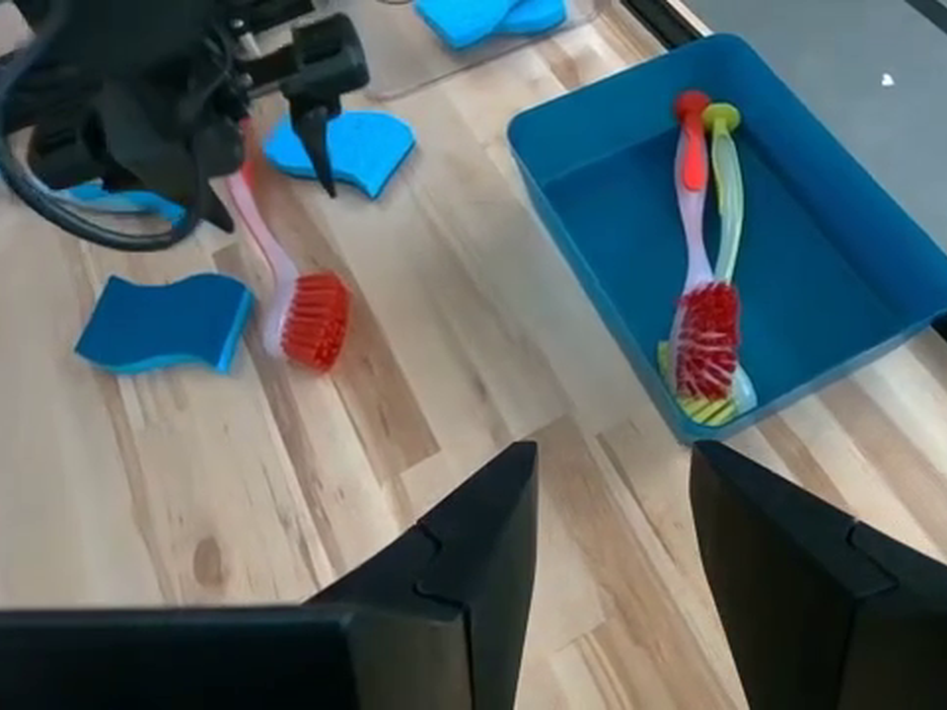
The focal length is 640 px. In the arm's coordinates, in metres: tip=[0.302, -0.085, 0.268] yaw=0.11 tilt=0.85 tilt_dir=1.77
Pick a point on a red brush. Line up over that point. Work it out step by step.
Red brush: pixel (697, 257)
Where the gripper would land: (634, 620)
Gap right in the picture ≈ 0.049 m
Gap up in the picture ≈ 0.206 m
Picture right, in the arm's axes = (cos(yaw), sin(yaw)) = (cos(0.11), sin(0.11)) = (0.994, 0.110)
Picture up, in the arm's axes = (-sin(yaw), cos(yaw)) = (-0.110, 0.994)
Move = gap right × picture right + gap up × picture up = 0.049 × (0.994, 0.110) + 0.206 × (-0.110, 0.994) = (0.026, 0.210) m
New position = tip + move = (0.302, -0.085) + (0.026, 0.210) = (0.328, 0.125) m
Distance to move = √(0.026² + 0.210²) = 0.212 m
Lined up before the move (within 0.02 m)? 0.212 ≥ 0.02, so no
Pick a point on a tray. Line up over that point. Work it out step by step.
Tray: pixel (867, 235)
Where the gripper would land: (634, 620)
Gap right in the picture ≈ 0.162 m
Gap up in the picture ≈ 0.228 m
Picture right, in the arm's axes = (cos(yaw), sin(yaw)) = (cos(0.11), sin(0.11)) = (0.994, 0.110)
Picture up, in the arm's axes = (-sin(yaw), cos(yaw)) = (-0.110, 0.994)
Move = gap right × picture right + gap up × picture up = 0.162 × (0.994, 0.110) + 0.228 × (-0.110, 0.994) = (0.136, 0.244) m
New position = tip + move = (0.302, -0.085) + (0.136, 0.244) = (0.438, 0.159) m
Distance to move = √(0.136² + 0.244²) = 0.279 m
Lined up before the move (within 0.02 m)? 0.279 ≥ 0.02, so no
